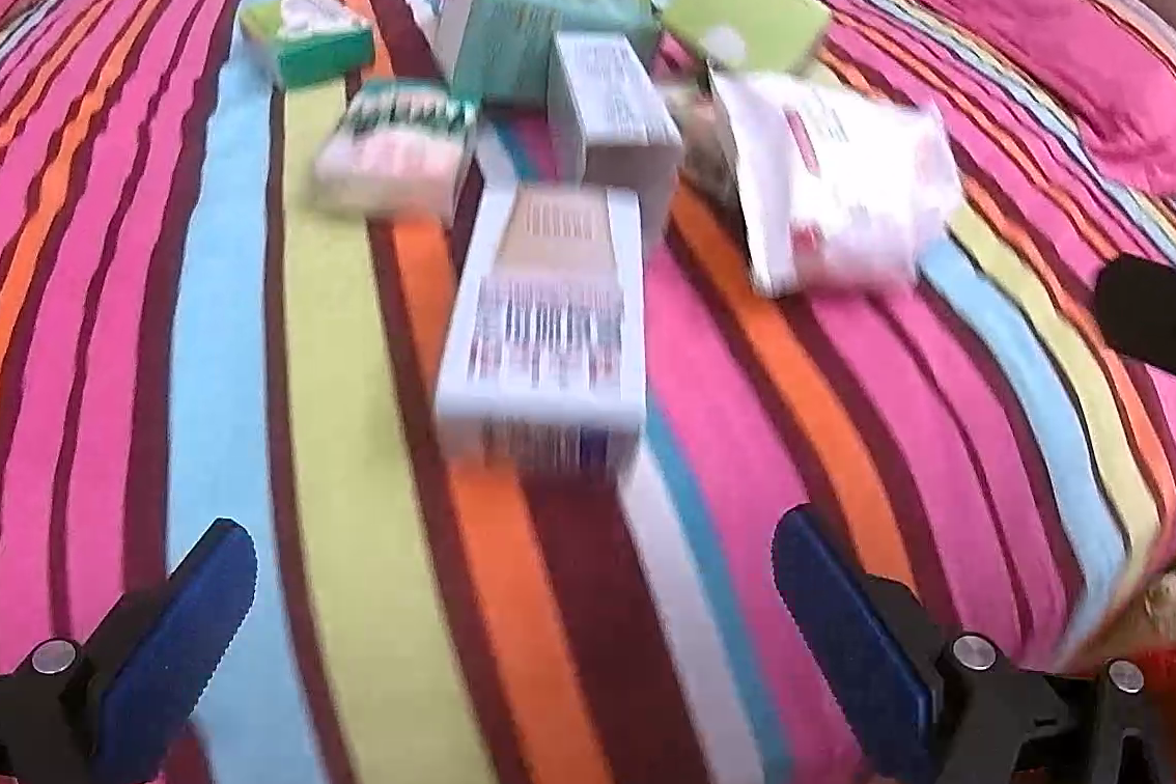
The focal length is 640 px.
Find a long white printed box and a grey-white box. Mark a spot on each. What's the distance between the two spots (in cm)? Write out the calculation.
Long white printed box: at (551, 319), depth: about 15.0 cm
Grey-white box: at (613, 112), depth: about 18.3 cm
Difference across the image: about 6.9 cm
Depth difference = 18.3 - 15.0 = 3.3 cm
Distance = sqrt(difference across the image^2 + depth difference^2) = sqrt(6.9^2 + 3.3^2) = 7.6 cm
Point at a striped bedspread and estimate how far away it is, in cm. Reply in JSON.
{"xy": [100, 257], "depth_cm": 20.9}
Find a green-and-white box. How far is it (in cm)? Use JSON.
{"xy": [307, 34], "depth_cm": 27.5}
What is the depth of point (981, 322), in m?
0.19
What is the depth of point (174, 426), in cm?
16.4
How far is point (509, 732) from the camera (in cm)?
12.4
